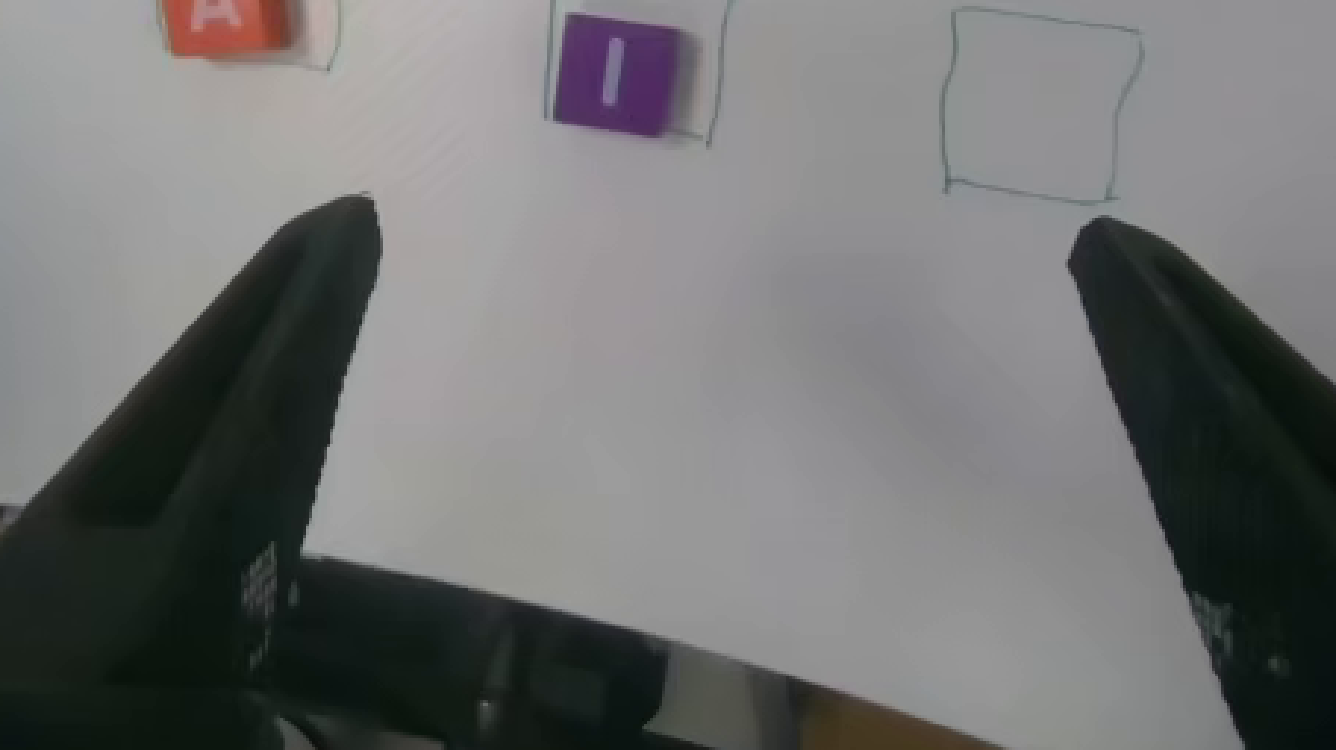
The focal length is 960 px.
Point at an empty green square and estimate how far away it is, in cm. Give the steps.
Location: (1043, 107)
Opposite edges: (940, 94), (1120, 120)
Size in pixels = sqrt((1120 - 940)^2 + (120 - 94)^2) = 182 px
Actual size: about 4.9 cm
Depth = focal length * actual size / size in pixels = 960 * 4.9 / 182 = 25.8 cm
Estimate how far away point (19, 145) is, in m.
0.299
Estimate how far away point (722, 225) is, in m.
0.278
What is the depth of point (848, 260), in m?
0.276
